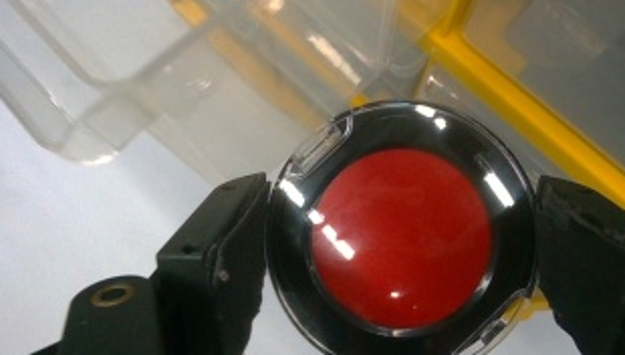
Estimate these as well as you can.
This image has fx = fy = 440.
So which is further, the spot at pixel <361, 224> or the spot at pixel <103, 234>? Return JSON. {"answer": "spot at pixel <103, 234>"}
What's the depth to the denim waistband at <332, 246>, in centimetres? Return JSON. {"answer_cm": null}
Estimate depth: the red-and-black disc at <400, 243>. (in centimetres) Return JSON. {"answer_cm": 8.5}
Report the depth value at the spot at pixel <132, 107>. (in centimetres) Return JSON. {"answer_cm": 7.4}
